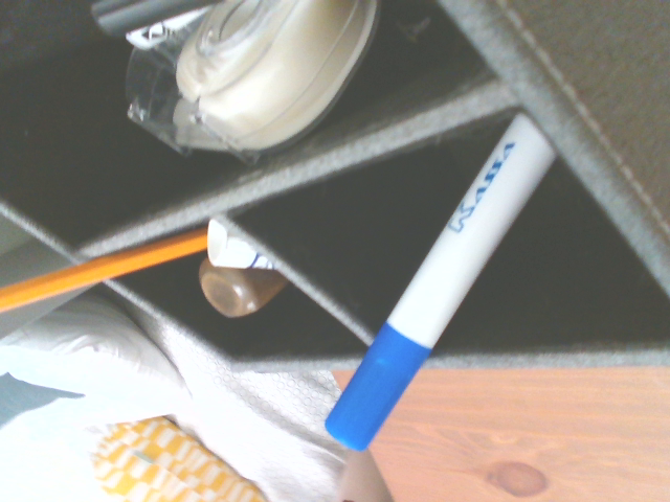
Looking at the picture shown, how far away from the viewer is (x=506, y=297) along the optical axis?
0.566 feet

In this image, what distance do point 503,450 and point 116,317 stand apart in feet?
2.612

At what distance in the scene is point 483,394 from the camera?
0.917 ft

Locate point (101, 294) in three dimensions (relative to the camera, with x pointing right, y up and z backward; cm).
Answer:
(-36.6, -7.6, -99.2)

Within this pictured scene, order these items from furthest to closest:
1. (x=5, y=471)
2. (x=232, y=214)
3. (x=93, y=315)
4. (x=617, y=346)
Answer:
(x=5, y=471) → (x=93, y=315) → (x=232, y=214) → (x=617, y=346)

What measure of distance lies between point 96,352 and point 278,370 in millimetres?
768

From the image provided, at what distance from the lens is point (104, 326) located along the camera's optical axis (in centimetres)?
94.7

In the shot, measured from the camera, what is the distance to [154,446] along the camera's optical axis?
1.451 metres

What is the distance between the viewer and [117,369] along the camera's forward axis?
3.139 ft

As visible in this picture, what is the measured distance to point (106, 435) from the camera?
1422mm

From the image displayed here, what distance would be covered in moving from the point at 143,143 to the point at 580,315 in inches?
6.45

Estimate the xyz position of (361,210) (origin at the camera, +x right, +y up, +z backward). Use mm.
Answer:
(8, 11, -204)

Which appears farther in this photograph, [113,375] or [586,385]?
[113,375]

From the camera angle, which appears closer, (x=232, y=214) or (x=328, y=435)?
(x=232, y=214)

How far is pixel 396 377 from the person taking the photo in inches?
6.31

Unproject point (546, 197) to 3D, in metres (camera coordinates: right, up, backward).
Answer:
(0.068, 0.016, -0.206)

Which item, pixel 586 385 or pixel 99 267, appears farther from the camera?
pixel 586 385

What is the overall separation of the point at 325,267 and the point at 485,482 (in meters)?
0.180

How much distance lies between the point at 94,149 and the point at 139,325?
84.0 cm

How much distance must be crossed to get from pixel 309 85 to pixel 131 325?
0.891 m

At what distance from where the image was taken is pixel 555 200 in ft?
0.670

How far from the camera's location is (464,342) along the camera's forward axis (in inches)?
6.60

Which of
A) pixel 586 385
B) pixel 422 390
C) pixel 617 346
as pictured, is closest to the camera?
pixel 617 346
